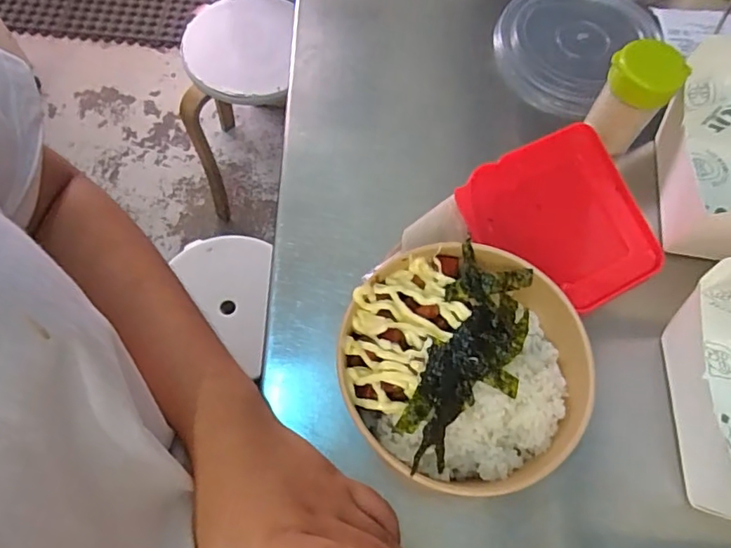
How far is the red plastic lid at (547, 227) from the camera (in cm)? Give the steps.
Opposite edges: (510, 151), (598, 307)
Physical size ≈ 12.9 cm
Size in the image = sqrt((598 - 510)^2 + (307 - 151)^2) = 179 px
Focal length ≈ 540 px
Distance from the camera = focal length * physical size / size in the image = 540 * 12.9 / 179 = 38.9 cm
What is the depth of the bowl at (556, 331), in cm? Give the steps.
Opposite edges: (336, 373), (596, 375)
Physical size ≈ 15.7 cm
Size in the image = sqrt((596 - 336)^2 + (375 - 373)^2) = 260 px
Distance from the camera = focal length * physical size / size in the image = 540 * 15.7 / 260 = 32.6 cm
